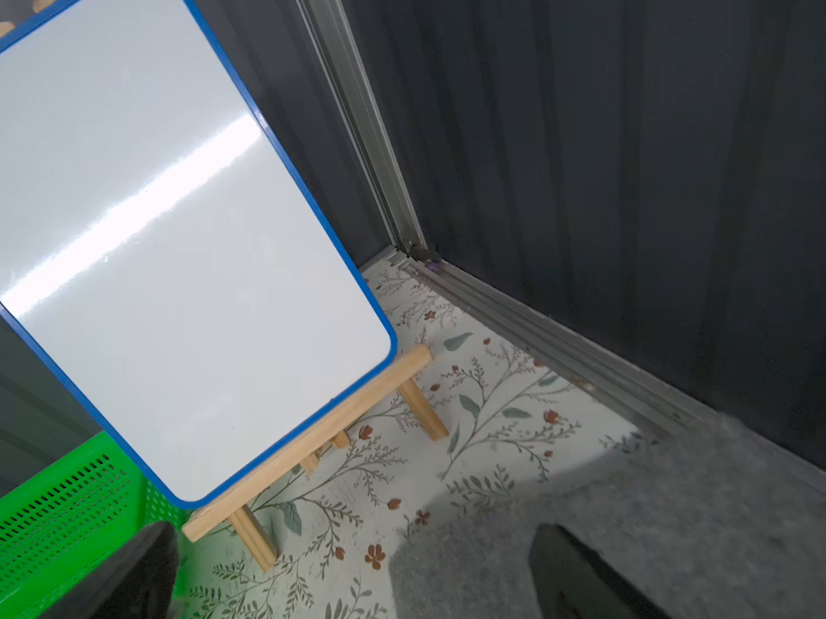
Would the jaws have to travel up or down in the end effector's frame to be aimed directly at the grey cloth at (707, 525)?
down
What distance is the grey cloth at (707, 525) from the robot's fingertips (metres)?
~0.218 m
